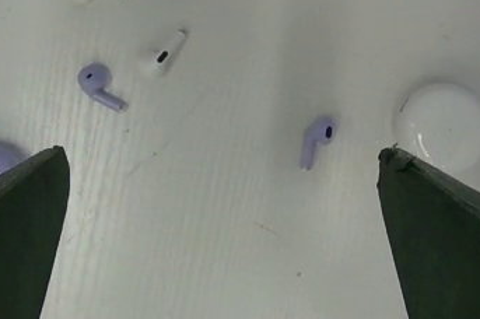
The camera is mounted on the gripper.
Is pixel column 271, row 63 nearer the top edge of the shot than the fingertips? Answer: Yes.
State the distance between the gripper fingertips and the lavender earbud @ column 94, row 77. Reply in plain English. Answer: Looks like 180 mm.
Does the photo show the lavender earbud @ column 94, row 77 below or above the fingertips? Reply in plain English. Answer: In the photo, the lavender earbud @ column 94, row 77 is above the fingertips.
